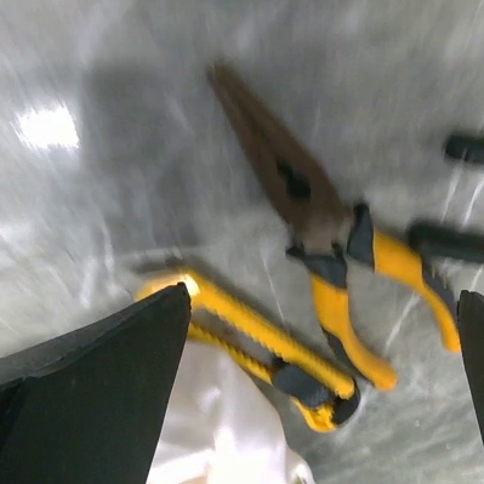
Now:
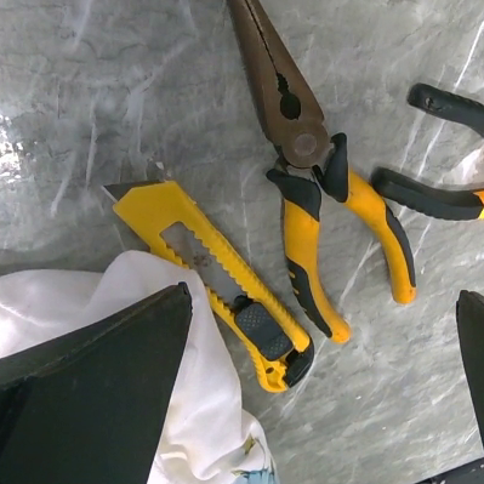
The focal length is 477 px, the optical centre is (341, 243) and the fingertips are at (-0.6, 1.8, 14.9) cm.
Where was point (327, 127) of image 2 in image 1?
[347, 198]
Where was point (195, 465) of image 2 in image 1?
out of view
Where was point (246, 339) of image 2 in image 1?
[286, 393]
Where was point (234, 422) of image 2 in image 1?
[279, 469]
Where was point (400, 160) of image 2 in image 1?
[441, 212]
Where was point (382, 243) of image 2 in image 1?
[423, 296]
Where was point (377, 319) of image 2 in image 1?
[430, 358]
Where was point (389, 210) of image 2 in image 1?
[427, 266]
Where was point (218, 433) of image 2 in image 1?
[264, 479]
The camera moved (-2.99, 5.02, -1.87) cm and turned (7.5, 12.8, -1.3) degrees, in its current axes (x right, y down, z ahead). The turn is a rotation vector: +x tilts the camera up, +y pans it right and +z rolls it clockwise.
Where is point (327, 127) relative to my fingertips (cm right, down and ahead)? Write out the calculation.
Match in image 1: (347, 198)
Lens distortion: small
With the camera's turn undone = (347, 198) rotated by (-7.5, -12.8, 1.3) degrees = (239, 259)
Shift in y = 259 − 127 = 132 px
Pixels from centre = 259 − 243 = 16 px
Depth = (focal length × move down − pixels from centre × move ahead) ÷ shift = (477 × 5.02 − 16 × (-1.87)) ÷ 132 = (2394.54 − (-29.92)) ÷ 132 = 2424.46 ÷ 132 = 18.4 cm
Right of the camera = (x − centre x) × depth ÷ focal length = (327 − 341) × 18.4 ÷ 477 = -0.5 cm
Down from the camera = (y − centre y) × depth ÷ focal length = (127 − 243) × 18.4 ÷ 477 = -4.5 cm
Offset = (right, down, depth) − fingertips = (-0.5, -4.5, 18.4) − (-0.6, 1.8, 14.9) = (0.1, -6.3, 3.5) cm
Would closing now pinch that exact spot? no
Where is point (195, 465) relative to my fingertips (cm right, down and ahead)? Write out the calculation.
Match in image 1: out of view, so can't triangulate
Depth by eye ≈ 19.6 cm
Right of the camera = (x − centre x) × depth ÷ focal length = (195 − 341) × 19.6 ÷ 477 = -6.0 cm
Down from the camera = (y − centre y) × depth ÷ focal length = (465 − 243) × 19.6 ÷ 477 = 9.1 cm
Offset = (right, down, depth) − fingertips = (-6.0, 9.1, 19.6) − (-0.6, 1.8, 14.9) = (-5.4, 7.3, 4.7) cm
Would closing now pinch that exact spot? no
